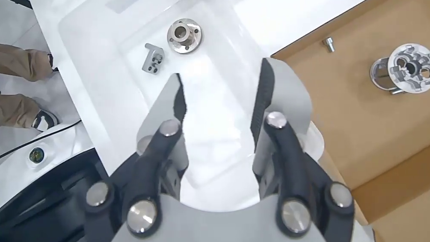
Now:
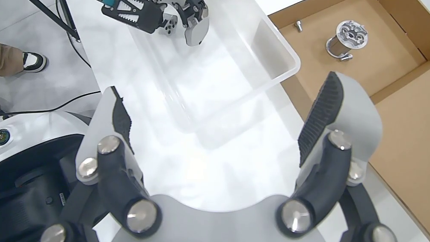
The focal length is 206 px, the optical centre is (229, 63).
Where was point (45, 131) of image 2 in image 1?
[74, 145]
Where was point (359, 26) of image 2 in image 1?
[427, 55]
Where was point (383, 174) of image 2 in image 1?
out of view
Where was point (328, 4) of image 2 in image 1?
[377, 3]
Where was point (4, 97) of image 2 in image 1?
[43, 97]
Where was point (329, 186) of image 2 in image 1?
on the gripper
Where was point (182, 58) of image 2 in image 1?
hidden
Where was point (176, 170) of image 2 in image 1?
hidden
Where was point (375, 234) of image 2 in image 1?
on the gripper
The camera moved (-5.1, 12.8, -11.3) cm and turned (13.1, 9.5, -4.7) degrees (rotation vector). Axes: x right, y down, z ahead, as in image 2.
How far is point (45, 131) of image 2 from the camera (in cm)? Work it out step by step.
In image 1: (74, 145)
Lens distortion: too large to triangulate
Depth by eye: about 56.4 cm
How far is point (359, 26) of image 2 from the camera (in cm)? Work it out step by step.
In image 1: (427, 55)
Lens distortion: too large to triangulate
Depth by eye: about 37.3 cm
